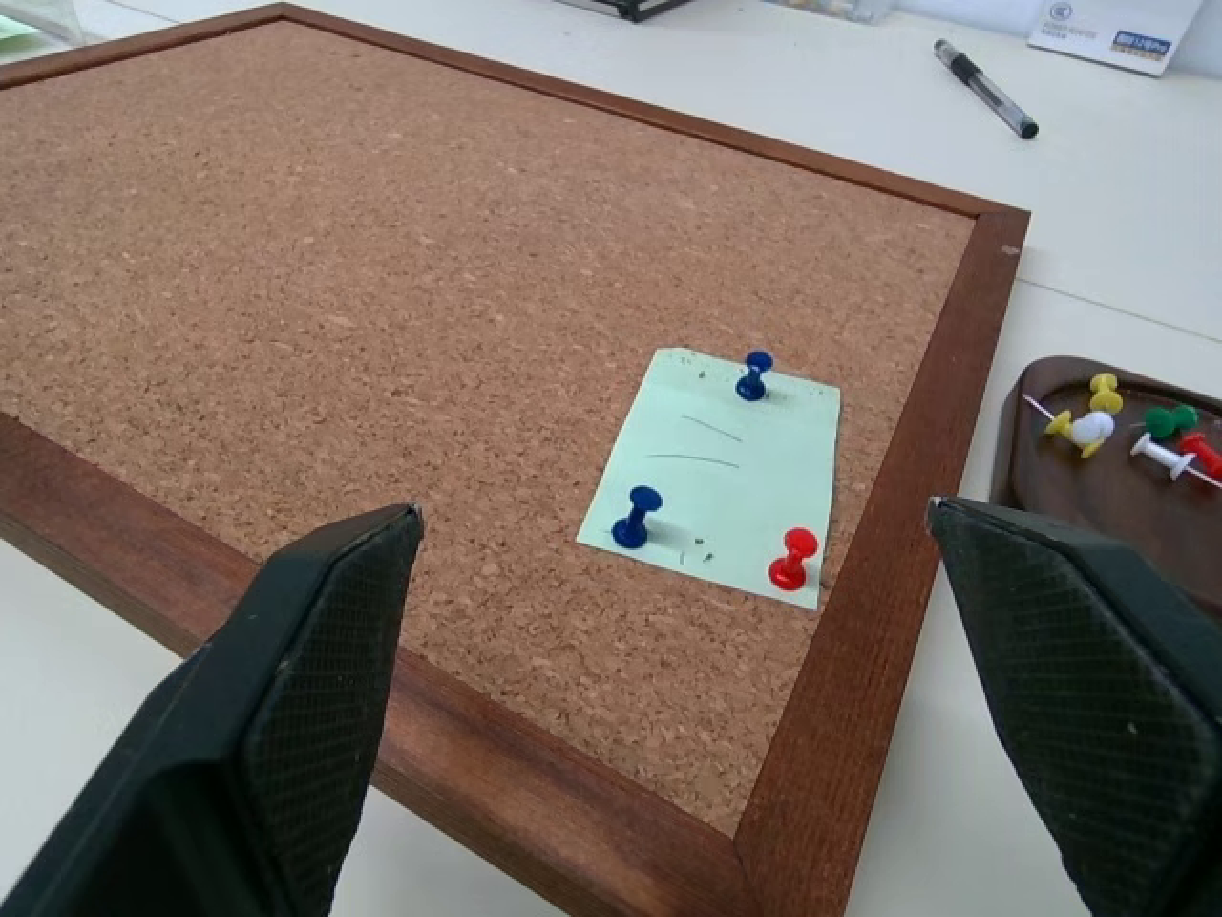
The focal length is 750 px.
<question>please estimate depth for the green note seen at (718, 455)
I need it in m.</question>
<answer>0.174</answer>
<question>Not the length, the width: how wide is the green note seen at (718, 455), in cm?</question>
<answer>5.0</answer>
